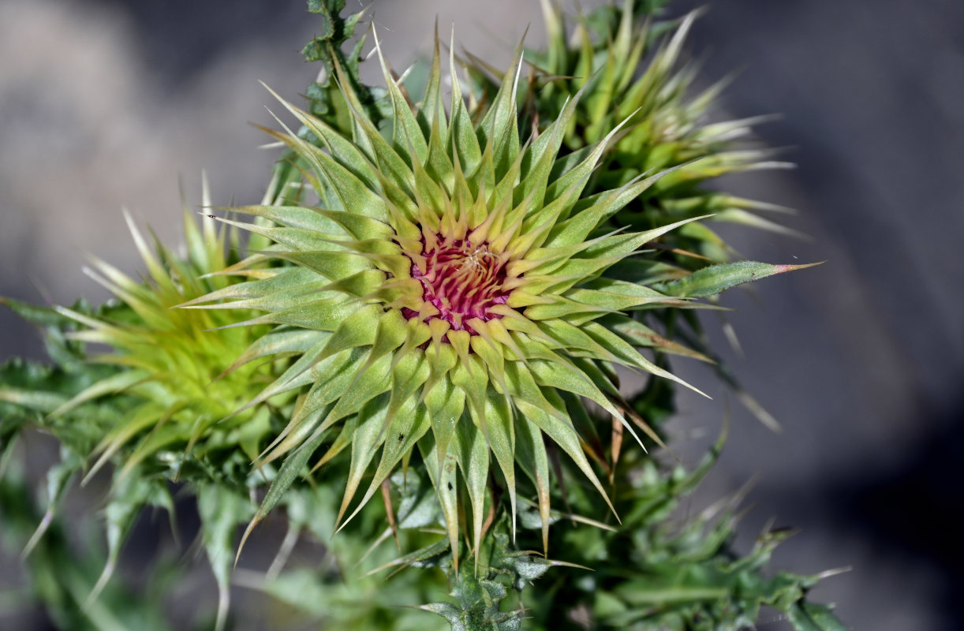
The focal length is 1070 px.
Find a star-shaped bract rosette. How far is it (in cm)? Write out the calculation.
Position in the image: (442, 300)
Edge pixels: (453, 61), (453, 554)
Apparent size = 554 − 61 = 493 px
Real size ≈ 6.0 cm
Depth = focal length × real size ÷ apparent size = 1070 × 6.0 ÷ 493 = 13.0 cm
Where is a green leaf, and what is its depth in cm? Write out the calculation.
Position in the image: (726, 277)
Edge pixels: (660, 290), (819, 263)
Apparent size = √((819 − 660)² + (290 − 263)²) = 161 px
Real size ≈ 2.0 cm
Depth = focal length × real size ÷ apparent size = 1070 × 2.0 ÷ 161 = 13.3 cm
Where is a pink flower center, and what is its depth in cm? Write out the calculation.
Position in the image: (461, 283)
Edge pixels: (412, 277), (508, 292)
Apparent size = √((508 − 412)² + (292 − 277)²) = 97 px
Real size ≈ 1.2 cm
Depth = focal length × real size ÷ apparent size = 1070 × 1.2 ÷ 97 = 13.2 cm
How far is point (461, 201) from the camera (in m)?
0.128
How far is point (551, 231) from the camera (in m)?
0.132
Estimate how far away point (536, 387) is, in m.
0.129
